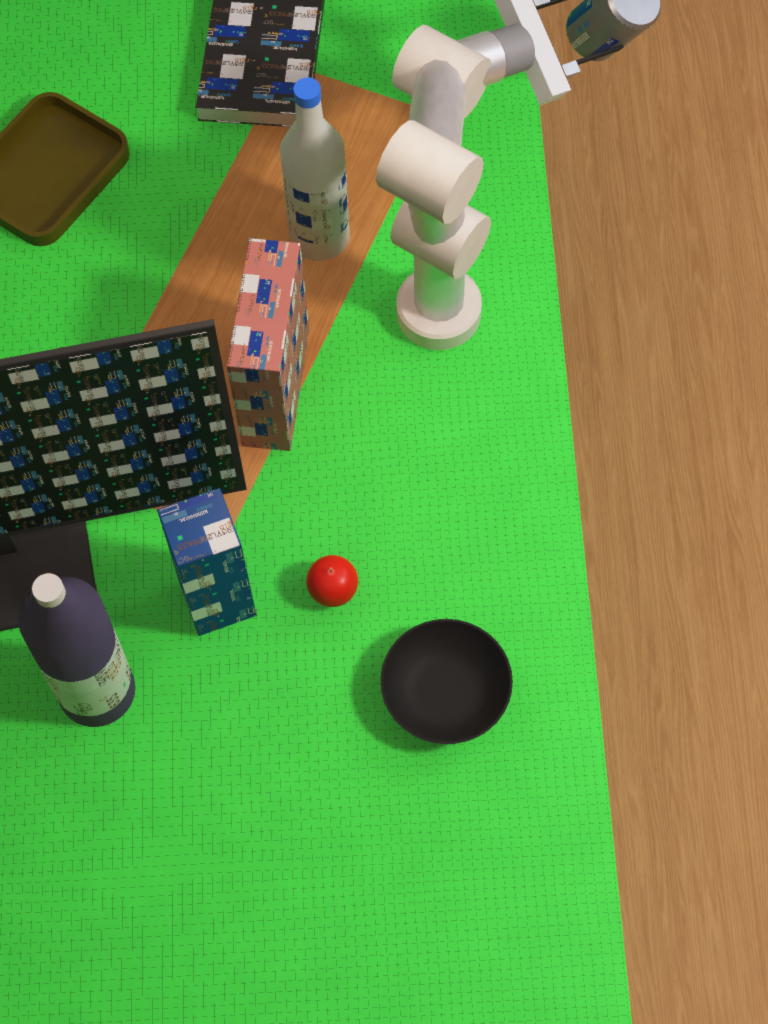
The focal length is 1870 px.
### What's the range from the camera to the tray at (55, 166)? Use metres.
2.41 m

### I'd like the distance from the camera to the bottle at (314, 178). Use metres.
2.18 m

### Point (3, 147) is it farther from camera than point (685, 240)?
no

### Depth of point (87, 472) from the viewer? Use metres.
2.01 m

